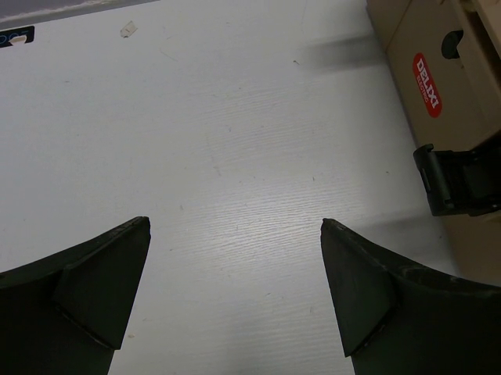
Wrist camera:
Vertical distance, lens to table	14.2 inches
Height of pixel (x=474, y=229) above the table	2.3 inches
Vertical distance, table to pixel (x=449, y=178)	5.8 inches
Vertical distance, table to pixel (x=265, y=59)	0.0 inches
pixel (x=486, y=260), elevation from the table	2.3 inches
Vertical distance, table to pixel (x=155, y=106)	0.0 inches
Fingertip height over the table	8.4 inches
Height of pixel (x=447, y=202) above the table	5.9 inches
